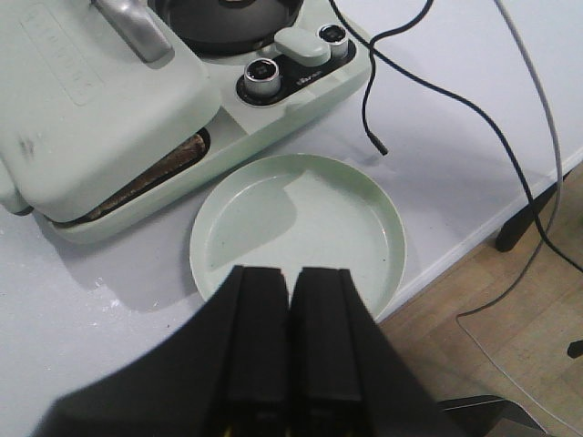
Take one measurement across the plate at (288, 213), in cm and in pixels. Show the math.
Physical size ~ 18.3 cm
Opposite edges: (195, 220), (404, 242)
Size in the image = sqrt((404 - 195)**2 + (242 - 220)**2) = 210 px
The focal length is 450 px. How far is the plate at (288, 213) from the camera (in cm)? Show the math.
Distance from the camera = focal length * physical size / size in the image = 450 * 18.3 / 210 = 39.2 cm
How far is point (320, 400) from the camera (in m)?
0.07
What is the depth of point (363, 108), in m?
0.48
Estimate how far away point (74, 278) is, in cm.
38.8
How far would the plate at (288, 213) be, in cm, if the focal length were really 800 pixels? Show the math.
Distance from the camera = focal length * physical size / size in the image = 800 * 18.3 / 210 = 69.7 cm
